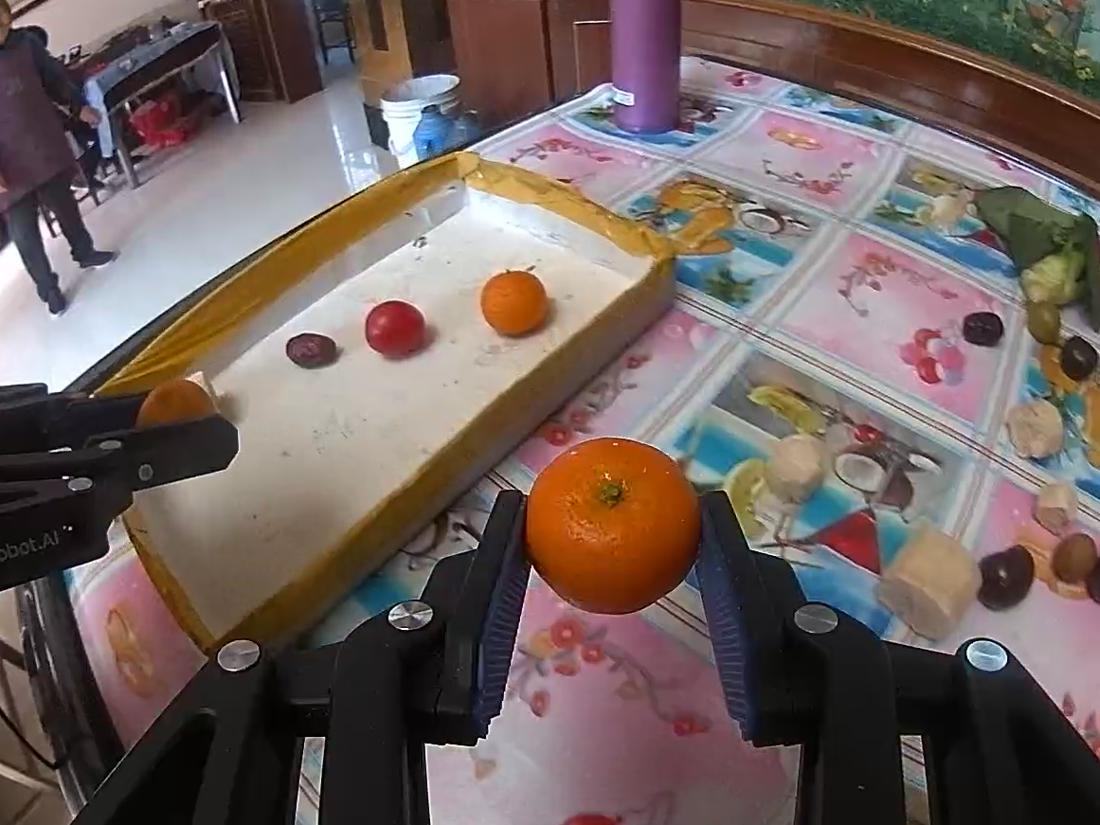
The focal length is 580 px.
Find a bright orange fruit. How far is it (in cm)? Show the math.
Location: (614, 525)
Endpoints: (526, 526), (700, 526)
Size in pixels = 700 − 526 = 174 px
Real size ≈ 3.3 cm
Distance from the camera = focal length × real size ÷ size in pixels = 580 × 3.3 ÷ 174 = 11.0 cm
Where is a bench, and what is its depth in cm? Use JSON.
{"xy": [720, 816], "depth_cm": 14.5}
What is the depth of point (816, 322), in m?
0.313
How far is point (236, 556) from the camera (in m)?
0.215
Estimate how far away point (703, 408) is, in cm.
27.3
